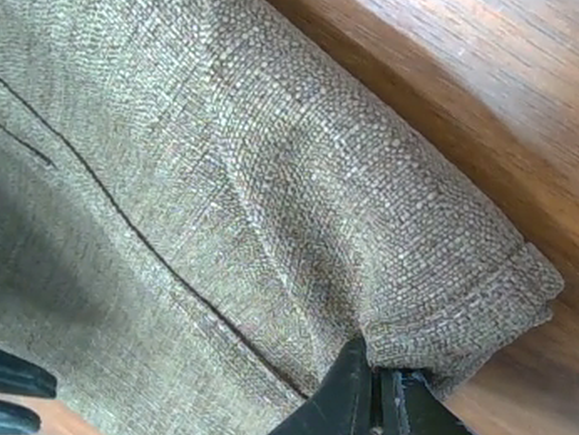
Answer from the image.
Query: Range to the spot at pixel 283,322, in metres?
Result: About 0.155 metres.
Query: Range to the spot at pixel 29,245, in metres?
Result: About 0.204 metres.
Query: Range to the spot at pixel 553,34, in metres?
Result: About 0.097 metres.
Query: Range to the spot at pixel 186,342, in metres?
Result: About 0.183 metres.
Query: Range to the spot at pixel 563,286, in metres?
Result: About 0.109 metres.
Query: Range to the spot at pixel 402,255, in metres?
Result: About 0.114 metres.
